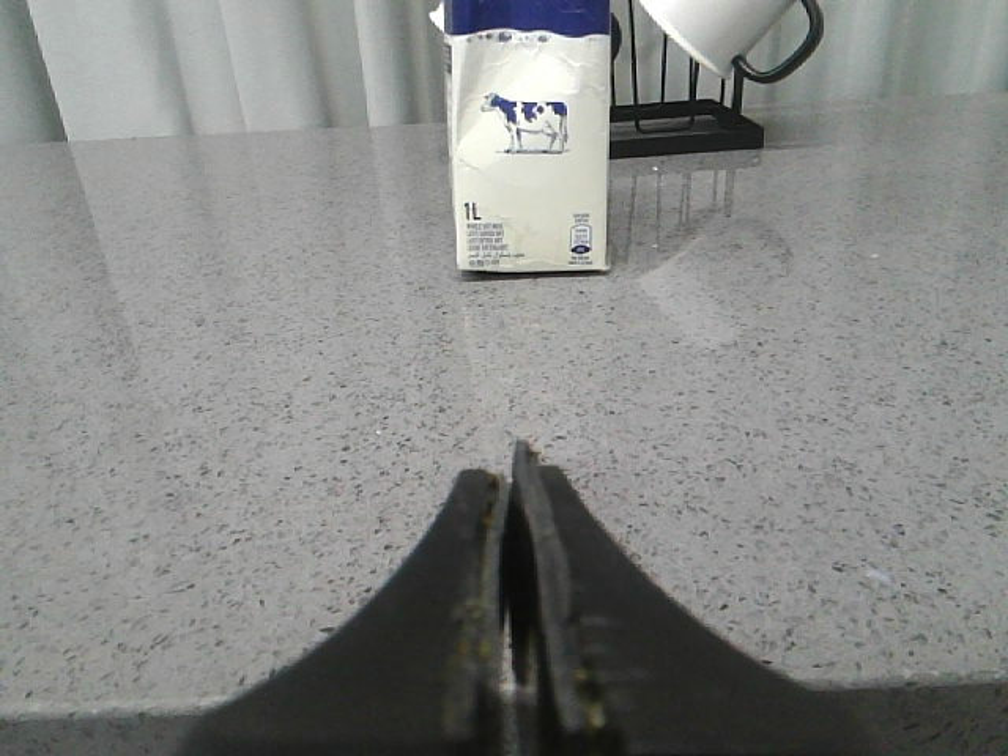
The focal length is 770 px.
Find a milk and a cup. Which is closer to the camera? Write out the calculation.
Milk: at (526, 90), depth ≈ 34.4 cm
Cup: at (715, 30), depth ≈ 52.5 cm
Comparison: 34.4 < 52.5
Closer to the camera: milk
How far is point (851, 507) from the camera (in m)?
0.221
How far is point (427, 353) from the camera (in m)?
0.323
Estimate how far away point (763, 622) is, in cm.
18.6
